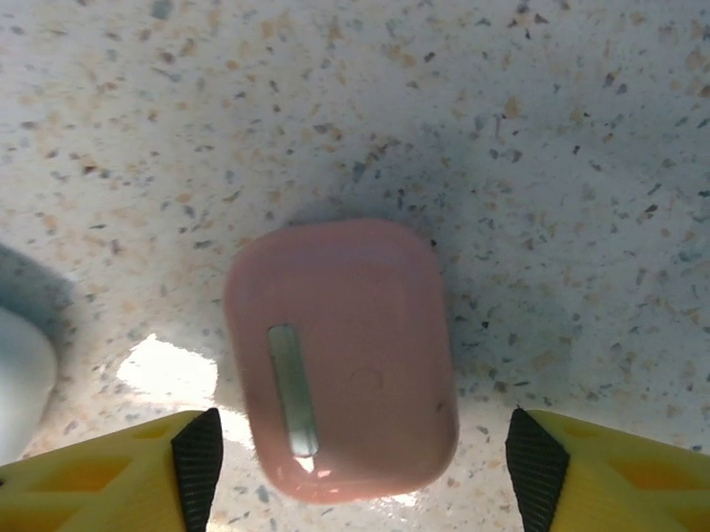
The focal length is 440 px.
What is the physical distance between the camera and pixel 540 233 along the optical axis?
0.094m

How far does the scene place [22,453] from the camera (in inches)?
4.37

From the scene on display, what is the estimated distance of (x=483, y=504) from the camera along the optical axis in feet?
0.355

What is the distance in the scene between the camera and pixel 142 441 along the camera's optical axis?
0.074 meters

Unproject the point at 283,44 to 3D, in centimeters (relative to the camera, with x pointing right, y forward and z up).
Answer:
(-1.6, 9.1, 4.8)

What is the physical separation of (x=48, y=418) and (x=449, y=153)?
12.3 cm

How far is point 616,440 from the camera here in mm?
72

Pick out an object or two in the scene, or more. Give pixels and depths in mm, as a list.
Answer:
- closed pink case (343, 355): 84 mm

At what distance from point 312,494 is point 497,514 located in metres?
0.051

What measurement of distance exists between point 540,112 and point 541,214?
0.069ft

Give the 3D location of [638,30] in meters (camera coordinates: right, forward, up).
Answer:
(0.056, 0.085, 0.047)

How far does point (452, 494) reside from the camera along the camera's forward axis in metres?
0.108

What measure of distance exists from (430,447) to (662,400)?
0.057 meters

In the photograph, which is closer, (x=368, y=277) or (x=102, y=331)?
(x=368, y=277)

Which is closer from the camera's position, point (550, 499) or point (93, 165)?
point (550, 499)

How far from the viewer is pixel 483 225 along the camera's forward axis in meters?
0.095

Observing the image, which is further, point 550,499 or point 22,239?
point 22,239

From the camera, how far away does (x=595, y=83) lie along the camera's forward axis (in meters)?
0.087
